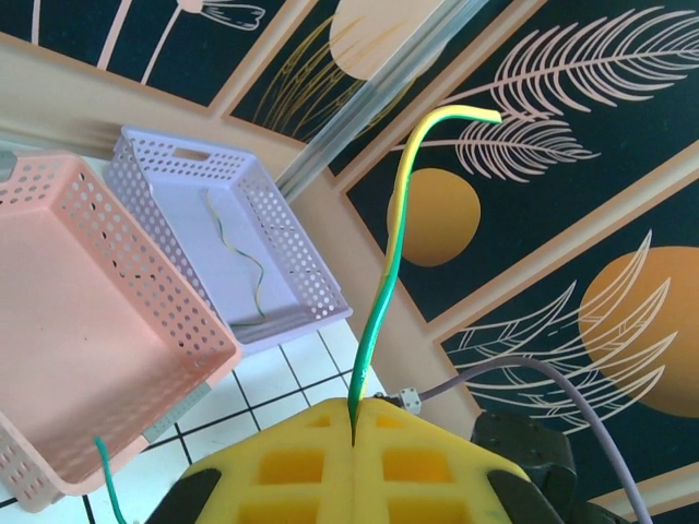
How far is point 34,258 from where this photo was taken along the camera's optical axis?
447 mm

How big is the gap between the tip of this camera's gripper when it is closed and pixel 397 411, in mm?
14

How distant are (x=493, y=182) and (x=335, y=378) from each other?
0.413 m

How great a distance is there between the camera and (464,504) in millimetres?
58

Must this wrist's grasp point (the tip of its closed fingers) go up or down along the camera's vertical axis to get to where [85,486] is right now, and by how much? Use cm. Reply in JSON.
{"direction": "down", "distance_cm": 11.8}

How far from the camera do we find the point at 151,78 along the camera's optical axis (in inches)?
22.87

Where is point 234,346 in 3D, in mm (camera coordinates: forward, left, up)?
(461, 121, -88)

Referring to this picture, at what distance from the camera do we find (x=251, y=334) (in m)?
0.604

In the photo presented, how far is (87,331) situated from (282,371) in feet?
0.846

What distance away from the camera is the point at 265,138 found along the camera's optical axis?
80.4cm

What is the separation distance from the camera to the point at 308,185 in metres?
0.934

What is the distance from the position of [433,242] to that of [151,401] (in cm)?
52.3

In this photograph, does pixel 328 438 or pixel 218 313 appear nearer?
pixel 328 438

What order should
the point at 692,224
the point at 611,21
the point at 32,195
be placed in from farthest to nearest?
the point at 611,21 → the point at 692,224 → the point at 32,195

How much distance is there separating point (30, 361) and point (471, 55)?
756 millimetres

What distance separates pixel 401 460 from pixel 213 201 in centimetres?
70.5

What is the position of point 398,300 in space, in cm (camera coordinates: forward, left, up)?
(81.8, -9.6, -6.9)

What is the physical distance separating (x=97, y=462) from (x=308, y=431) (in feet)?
1.246

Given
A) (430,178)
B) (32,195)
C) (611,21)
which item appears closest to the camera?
(32,195)

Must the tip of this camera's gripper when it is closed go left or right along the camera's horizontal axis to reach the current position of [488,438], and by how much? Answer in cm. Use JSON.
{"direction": "right", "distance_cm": 9.8}

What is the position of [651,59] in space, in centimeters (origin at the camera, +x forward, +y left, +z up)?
(59.5, -42.3, 28.5)

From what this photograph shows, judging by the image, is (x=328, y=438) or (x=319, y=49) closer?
(x=328, y=438)

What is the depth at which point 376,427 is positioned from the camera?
7.9 cm

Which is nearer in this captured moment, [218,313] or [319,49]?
[218,313]

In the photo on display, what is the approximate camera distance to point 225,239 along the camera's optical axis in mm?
685

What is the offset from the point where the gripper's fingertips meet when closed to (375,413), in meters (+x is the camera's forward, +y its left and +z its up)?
(-0.010, -0.004, 0.005)

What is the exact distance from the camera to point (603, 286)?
63.2 centimetres
